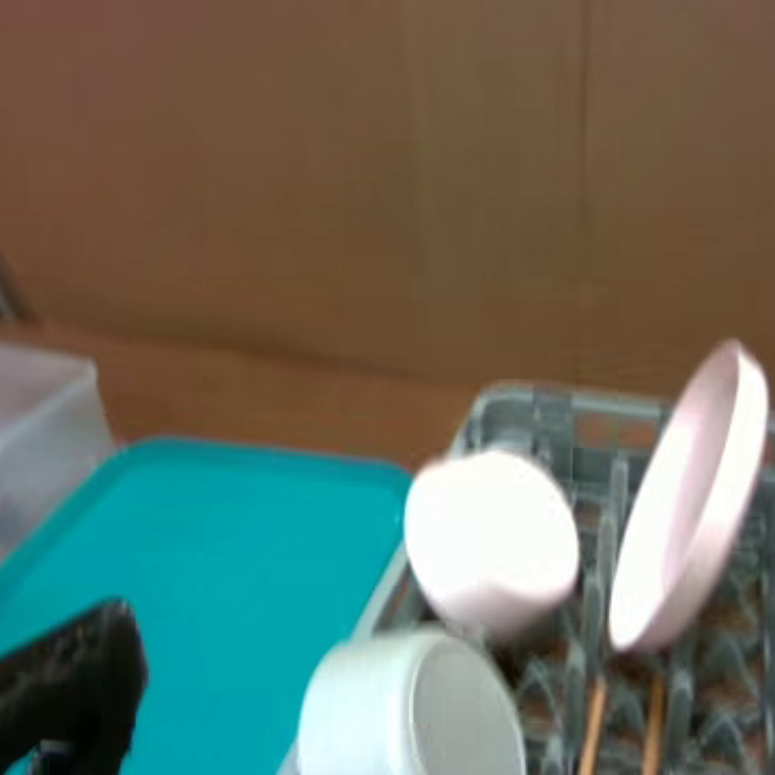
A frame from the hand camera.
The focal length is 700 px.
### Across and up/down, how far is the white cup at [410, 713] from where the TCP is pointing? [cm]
left by 2.7 cm; down by 17.3 cm

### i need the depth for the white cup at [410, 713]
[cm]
28.9 cm

